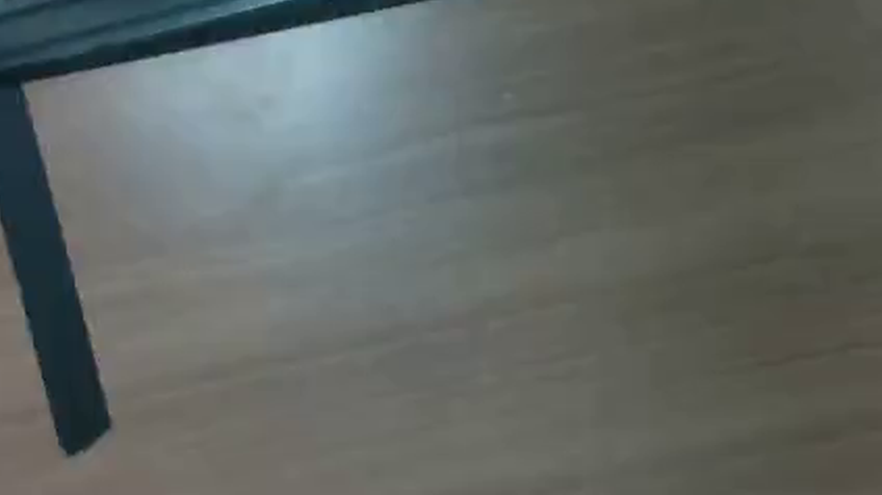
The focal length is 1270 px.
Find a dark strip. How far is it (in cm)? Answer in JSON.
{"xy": [38, 267], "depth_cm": 53.9}
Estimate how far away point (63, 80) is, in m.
0.53
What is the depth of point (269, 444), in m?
0.55
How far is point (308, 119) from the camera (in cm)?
53.4
